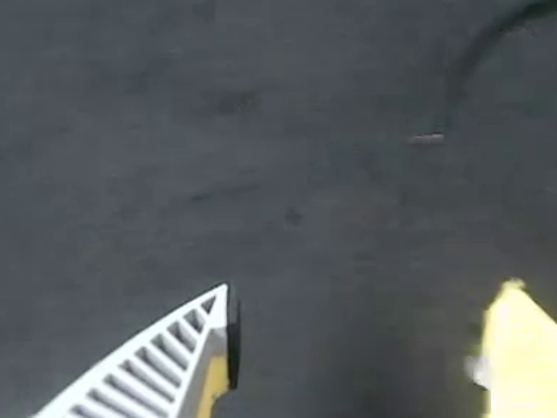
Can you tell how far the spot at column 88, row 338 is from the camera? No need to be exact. Its depth is about 18 centimetres.
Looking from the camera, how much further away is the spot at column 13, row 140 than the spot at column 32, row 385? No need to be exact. Around 3 centimetres, I think.
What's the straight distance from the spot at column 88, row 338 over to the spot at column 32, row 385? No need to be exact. Straight line: 2 centimetres.
